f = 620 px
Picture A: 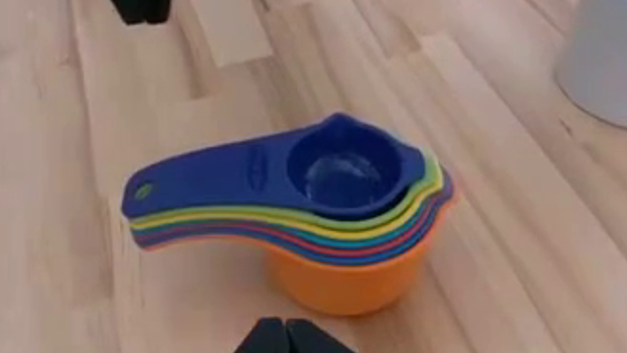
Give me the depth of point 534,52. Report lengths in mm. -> 442mm
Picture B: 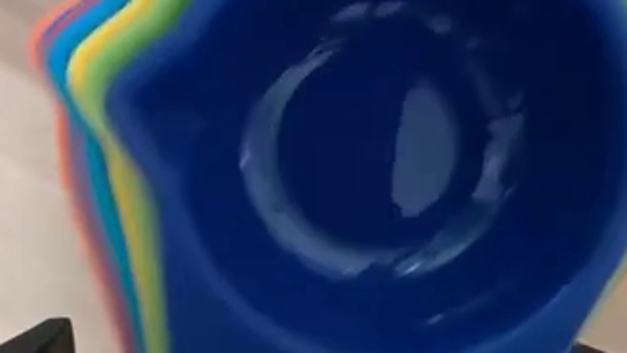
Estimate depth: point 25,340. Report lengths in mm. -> 87mm
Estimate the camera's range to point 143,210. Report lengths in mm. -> 70mm
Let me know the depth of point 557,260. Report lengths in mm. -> 79mm
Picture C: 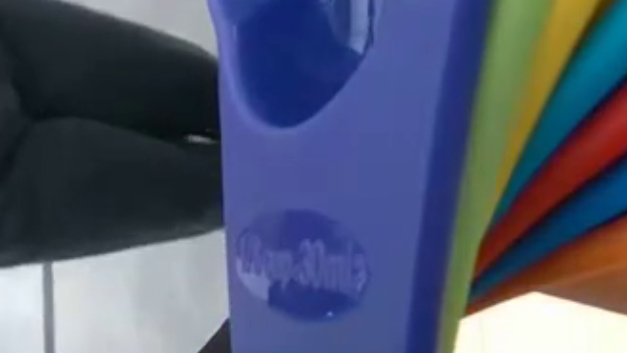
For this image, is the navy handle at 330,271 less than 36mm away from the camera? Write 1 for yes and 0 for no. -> 0
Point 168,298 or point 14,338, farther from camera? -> point 14,338
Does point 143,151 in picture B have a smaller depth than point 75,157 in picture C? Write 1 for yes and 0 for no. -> 1
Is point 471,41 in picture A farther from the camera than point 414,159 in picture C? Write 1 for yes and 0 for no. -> 1
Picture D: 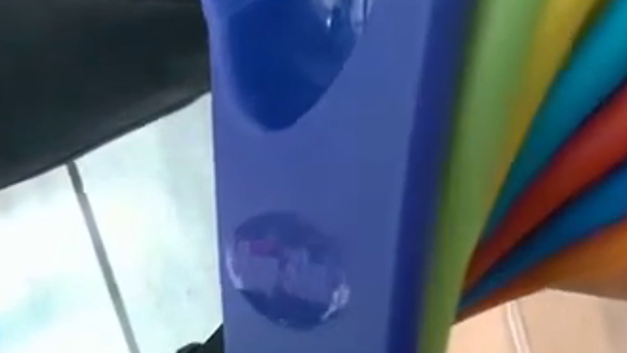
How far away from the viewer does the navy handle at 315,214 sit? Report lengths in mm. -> 61mm
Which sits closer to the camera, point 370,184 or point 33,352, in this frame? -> point 370,184
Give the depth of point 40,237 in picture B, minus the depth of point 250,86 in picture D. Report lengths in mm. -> 69mm
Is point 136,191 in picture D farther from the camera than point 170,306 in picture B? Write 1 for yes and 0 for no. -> 1
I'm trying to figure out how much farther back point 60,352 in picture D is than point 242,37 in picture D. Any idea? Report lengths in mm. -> 2347mm
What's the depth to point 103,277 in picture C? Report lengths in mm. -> 1899mm
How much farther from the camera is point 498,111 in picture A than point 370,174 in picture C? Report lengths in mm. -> 346mm
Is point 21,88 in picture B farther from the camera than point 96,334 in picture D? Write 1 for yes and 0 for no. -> 0
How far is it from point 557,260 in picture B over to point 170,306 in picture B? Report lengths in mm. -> 47mm
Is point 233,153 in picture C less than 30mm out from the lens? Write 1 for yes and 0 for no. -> 0
